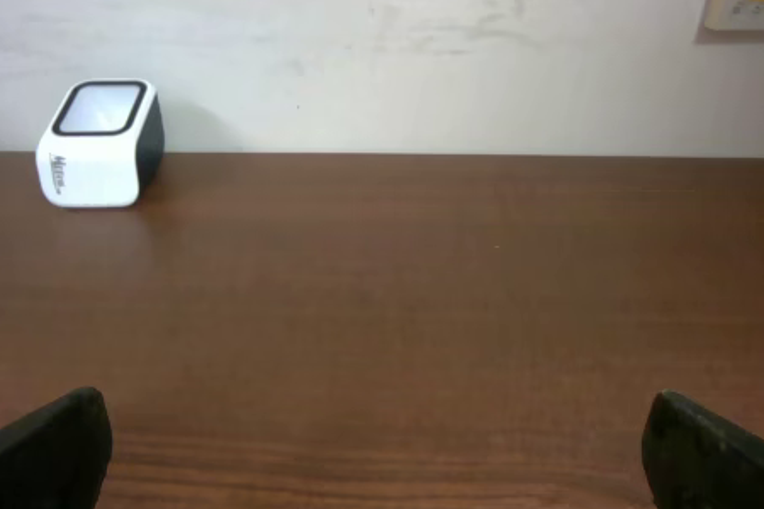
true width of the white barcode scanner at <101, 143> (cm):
11.4
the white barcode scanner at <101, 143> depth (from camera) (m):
0.491
